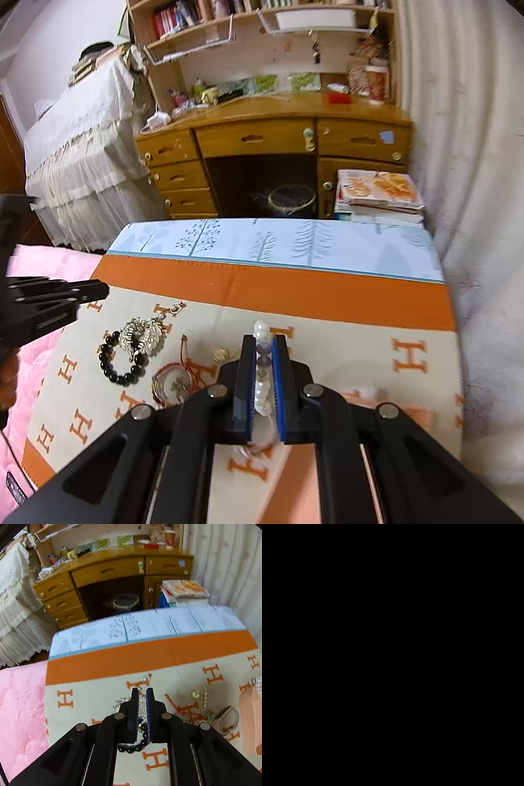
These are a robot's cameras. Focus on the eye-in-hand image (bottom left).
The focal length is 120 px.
[request] Find the depth of point [229, 692]. Answer in inches. Leave out the unit.
[reply] 8
[request] Order the pearl pin at [204, 699] and point [131, 574] by distance to the camera: which is closest?
[reply] pearl pin at [204, 699]
[request] Tell me the distance between the camera and point [115, 658]. Answer in inches. Leave out the unit.
[reply] 11
